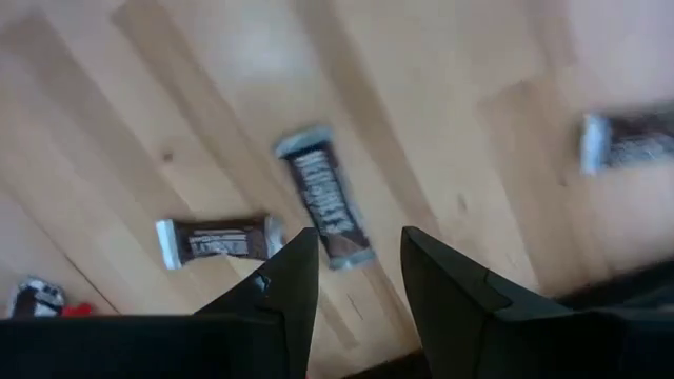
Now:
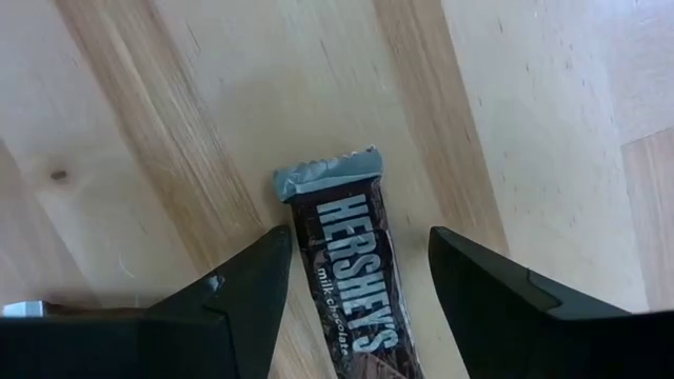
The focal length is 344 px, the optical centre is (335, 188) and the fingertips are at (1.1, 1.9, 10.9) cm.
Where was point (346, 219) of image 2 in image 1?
[313, 164]
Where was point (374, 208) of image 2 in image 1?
[327, 157]
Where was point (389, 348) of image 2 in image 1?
[347, 231]
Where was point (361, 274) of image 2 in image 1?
[327, 192]
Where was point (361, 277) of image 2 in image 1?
[327, 194]
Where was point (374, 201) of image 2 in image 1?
[326, 153]
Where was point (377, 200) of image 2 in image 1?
[327, 152]
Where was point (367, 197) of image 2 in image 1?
[322, 151]
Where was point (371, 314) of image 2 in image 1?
[335, 212]
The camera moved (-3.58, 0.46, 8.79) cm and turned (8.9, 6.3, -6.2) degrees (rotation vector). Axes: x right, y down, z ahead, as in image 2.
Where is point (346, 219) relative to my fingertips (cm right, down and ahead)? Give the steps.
In image 1: (313, 164)
Lens distortion: small
Corrected for the turn = (313, 164) rotated by (-8.9, -6.3, 6.2) degrees = (274, 213)
Disparity in x = 274 − 346 = -72 px
Pixels from centre = 274 − 335 = -61 px
Depth = (focal length × move right − pixels from centre × move ahead) ÷ disparity = (344 × (-3.58) − (-61) × 8.79) ÷ (-72) = (-1231.52 − (-536.19)) ÷ (-72) = -695.33 ÷ (-72) = 9.7 cm
Right of the camera = (x − centre x) × depth ÷ focal length = (346 − 335) × 9.7 ÷ 344 = 0.3 cm
Down from the camera = (y − centre y) × depth ÷ focal length = (219 − 188) × 9.7 ÷ 344 = 0.9 cm
Offset = (right, down, depth) − fingertips = (0.3, 0.9, 9.7) − (1.1, 1.9, 10.9) = (-0.8, -1.0, -1.2) cm
Between the fingers? maybe
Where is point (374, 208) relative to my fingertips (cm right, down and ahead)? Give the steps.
In image 1: (327, 157)
Lens distortion: small
Corrected for the turn = (327, 157) rotated by (-8.9, -6.3, 6.2) degrees = (289, 208)
Disparity in x = 289 − 374 = -85 px
Pixels from centre = 289 − 335 = -46 px
Depth = (focal length × move right − pixels from centre × move ahead) ÷ disparity = (344 × (-3.58) − (-46) × 8.79) ÷ (-85) = (-1231.52 − (-404.34)) ÷ (-85) = -827.18 ÷ (-85) = 9.7 cm
Right of the camera = (x − centre x) × depth ÷ focal length = (374 − 335) × 9.7 ÷ 344 = 1.1 cm
Down from the camera = (y − centre y) × depth ÷ focal length = (208 − 188) × 9.7 ÷ 344 = 0.6 cm
Offset = (right, down, depth) − fingertips = (1.1, 0.6, 9.7) − (1.1, 1.9, 10.9) = (0.0, -1.3, -1.2) cm
Between the fingers? maybe
